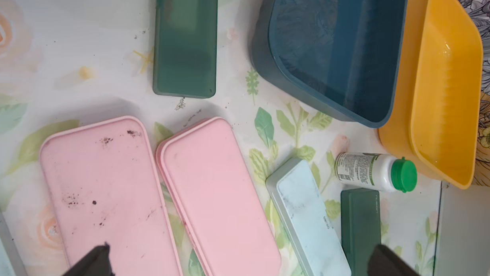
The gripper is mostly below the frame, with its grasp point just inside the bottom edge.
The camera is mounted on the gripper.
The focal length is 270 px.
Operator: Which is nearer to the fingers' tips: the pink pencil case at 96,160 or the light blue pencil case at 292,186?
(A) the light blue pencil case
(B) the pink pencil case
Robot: (B)
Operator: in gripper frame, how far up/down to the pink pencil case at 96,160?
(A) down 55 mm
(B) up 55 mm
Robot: (A)
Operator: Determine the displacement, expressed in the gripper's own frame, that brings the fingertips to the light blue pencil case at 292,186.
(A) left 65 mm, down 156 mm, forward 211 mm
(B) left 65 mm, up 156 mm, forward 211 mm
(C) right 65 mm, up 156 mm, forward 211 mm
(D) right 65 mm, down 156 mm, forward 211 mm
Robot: (D)
